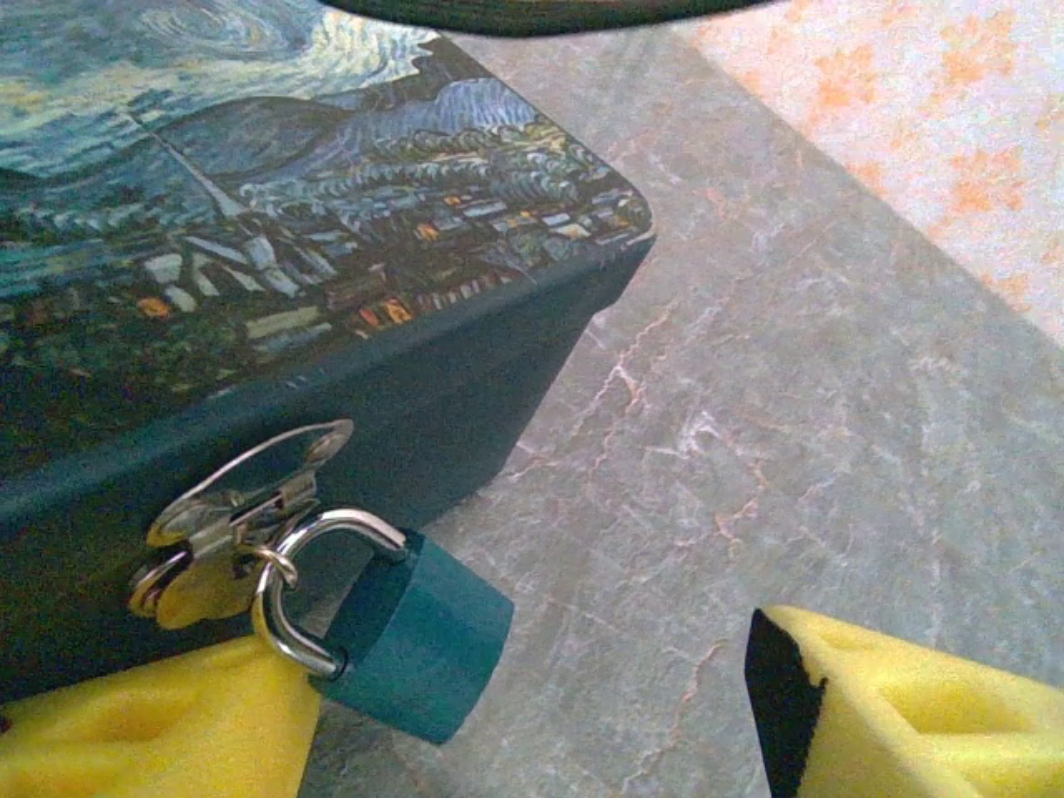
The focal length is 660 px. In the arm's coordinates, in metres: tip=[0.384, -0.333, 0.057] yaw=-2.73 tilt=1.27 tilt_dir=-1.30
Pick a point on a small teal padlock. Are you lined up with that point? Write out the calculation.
Small teal padlock: pixel (408, 652)
Going straight down, the gripper lands at: (441, 733)
Gap right in the picture ≈ -0.019 m
Gap up in the picture ≈ -0.006 m (measured in the arm's xy plane; from this camera angle, the point appears above the landing spot)
Picture right, in the arm's axes = (cos(yaw), sin(yaw)) = (cos(-2.73), sin(-2.73)) = (-0.916, -0.400)
Picture up, in the arm's axes = (-sin(yaw), cos(yaw)) = (0.400, -0.916)
Move = gap right × picture right + gap up × picture up = -0.019 × (-0.916, -0.400) + (-0.006) × (0.400, -0.916) = (0.015, 0.013) m
Goal = tip + move = (0.384, -0.333) + (0.015, 0.013) = (0.399, -0.320) m
Distance to move = √(0.015² + 0.013²) = 0.01985 m
Lined up (within 0.02 m)? 0.01985 < 0.02, so yes
